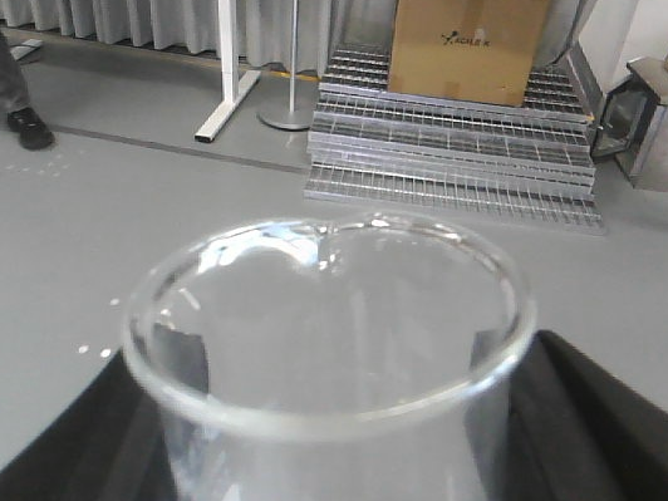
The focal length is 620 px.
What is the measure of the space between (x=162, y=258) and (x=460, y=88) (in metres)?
1.203

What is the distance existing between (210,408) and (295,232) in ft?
0.155

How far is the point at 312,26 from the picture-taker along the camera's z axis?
107.25 inches

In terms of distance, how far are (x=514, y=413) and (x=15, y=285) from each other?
1.734 meters

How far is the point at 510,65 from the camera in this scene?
213.7cm

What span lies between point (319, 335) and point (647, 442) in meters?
0.068

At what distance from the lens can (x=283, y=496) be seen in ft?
0.311

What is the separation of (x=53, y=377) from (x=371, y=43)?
2.073 m

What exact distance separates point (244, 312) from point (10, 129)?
8.088ft

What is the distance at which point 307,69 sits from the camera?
2857 millimetres

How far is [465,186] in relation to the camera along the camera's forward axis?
2150 millimetres

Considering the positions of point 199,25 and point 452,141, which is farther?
point 199,25

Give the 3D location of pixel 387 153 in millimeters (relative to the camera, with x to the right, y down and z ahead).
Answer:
(185, -336, 2128)

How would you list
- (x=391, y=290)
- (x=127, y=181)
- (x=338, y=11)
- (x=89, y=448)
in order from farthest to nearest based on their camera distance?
1. (x=338, y=11)
2. (x=127, y=181)
3. (x=391, y=290)
4. (x=89, y=448)

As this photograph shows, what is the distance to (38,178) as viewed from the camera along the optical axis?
201.9 centimetres

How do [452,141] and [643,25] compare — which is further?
[643,25]

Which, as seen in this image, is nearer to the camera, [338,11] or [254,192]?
[254,192]

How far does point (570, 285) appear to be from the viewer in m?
1.793

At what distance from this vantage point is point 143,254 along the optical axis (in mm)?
1754

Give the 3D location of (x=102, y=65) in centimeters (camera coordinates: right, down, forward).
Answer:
(-104.1, -83.2, 277.0)

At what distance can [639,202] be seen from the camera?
7.167ft

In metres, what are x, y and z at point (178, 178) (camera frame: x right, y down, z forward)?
(-0.520, -0.241, 2.080)

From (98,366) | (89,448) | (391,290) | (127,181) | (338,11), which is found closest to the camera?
(89,448)
